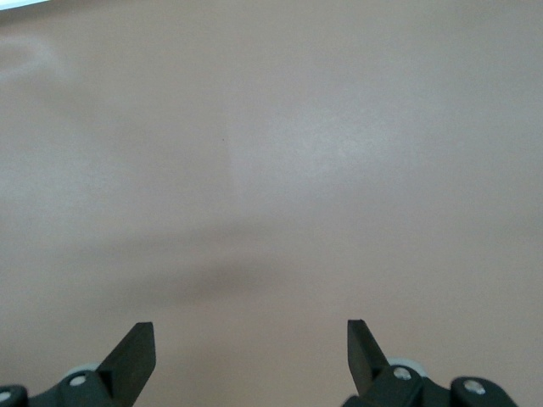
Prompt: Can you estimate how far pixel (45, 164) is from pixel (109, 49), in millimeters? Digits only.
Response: 241

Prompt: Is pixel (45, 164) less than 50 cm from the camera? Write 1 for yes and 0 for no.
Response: 0

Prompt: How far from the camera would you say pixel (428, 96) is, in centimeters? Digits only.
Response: 58.2

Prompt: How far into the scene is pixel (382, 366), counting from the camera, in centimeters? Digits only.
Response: 11.3

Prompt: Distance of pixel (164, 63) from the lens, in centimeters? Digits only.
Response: 58.3

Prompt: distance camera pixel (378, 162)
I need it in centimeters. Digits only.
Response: 59.3

